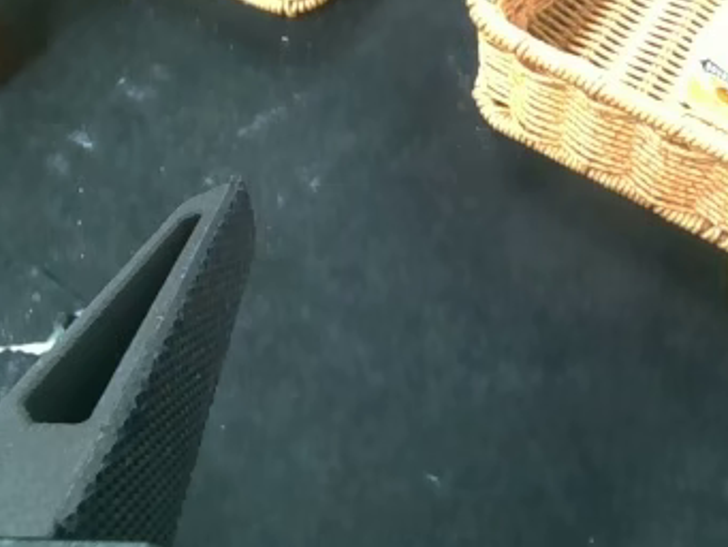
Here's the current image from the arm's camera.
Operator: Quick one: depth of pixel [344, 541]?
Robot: 26.7 centimetres
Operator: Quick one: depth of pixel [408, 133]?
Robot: 32.2 centimetres
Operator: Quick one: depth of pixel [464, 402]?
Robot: 27.5 centimetres
